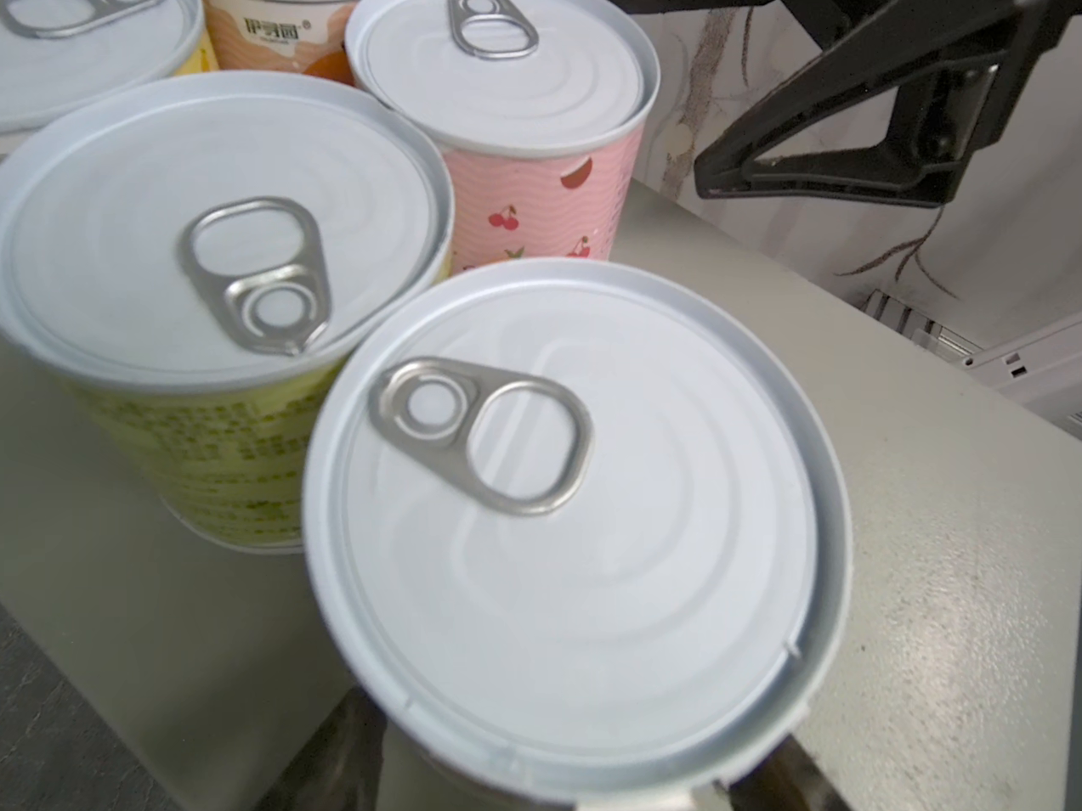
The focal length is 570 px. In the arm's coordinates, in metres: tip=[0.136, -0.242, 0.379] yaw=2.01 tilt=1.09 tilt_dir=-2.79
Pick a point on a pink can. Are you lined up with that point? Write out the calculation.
Pink can: pixel (520, 68)
Where the gripper would land, going straight down: (548, 714)
Error right in the picture ≈ -0.012 m
Error up in the picture ≈ 0.124 m
Picture right, in the arm's axes = (cos(yaw), sin(yaw)) = (cos(2.01), sin(2.01)) = (-0.425, 0.905)
Picture up, in the arm's axes = (-sin(yaw), cos(yaw)) = (-0.905, -0.425)
Move = error right · picture right + error up · picture up = -0.012 · (-0.425, 0.905) + 0.124 · (-0.905, -0.425) = (-0.107, -0.064) m
Goal = tip + move = (0.136, -0.242) + (-0.107, -0.064) = (0.029, -0.306) m
Length of the move = √((-0.107)² + (-0.064)²) = 0.125 m
Lined up (within 0.02 m)? 0.125 ≥ 0.02, so no
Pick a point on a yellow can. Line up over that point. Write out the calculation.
Yellow can: pixel (214, 224)
Where the gripper would land, going straight down: (548, 714)
Error right in the picture ≈ -0.061 m
Error up in the picture ≈ 0.063 m
Picture right, in the arm's axes = (cos(yaw), sin(yaw)) = (cos(2.01), sin(2.01)) = (-0.425, 0.905)
Picture up, in the arm's axes = (-sin(yaw), cos(yaw)) = (-0.905, -0.425)
Move = error right · picture right + error up · picture up = -0.061 · (-0.425, 0.905) + 0.063 · (-0.905, -0.425) = (-0.031, -0.082) m
Goal = tip + move = (0.136, -0.242) + (-0.031, -0.082) = (0.105, -0.324) m
Length of the move = √((-0.031)² + (-0.082)²) = 0.088 m
Already lined up (within 0.02 m)? 0.088 ≥ 0.02, so no
